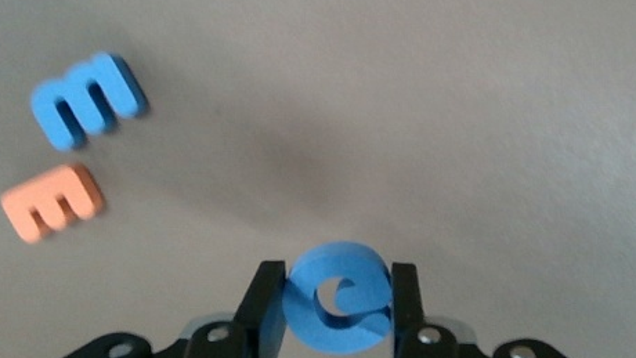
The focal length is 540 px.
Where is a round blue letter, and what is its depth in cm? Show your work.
Pixel: (336, 297)
Endpoints: (336, 242), (336, 353)
Size in pixels = 353 − 242 = 111 px
Real size ≈ 3.1 cm
Distance from the camera = focal length × real size ÷ size in pixels = 540 × 3.1 ÷ 111 = 15.1 cm
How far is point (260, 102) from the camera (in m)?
0.202
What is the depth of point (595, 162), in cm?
20.9
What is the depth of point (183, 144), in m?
0.204
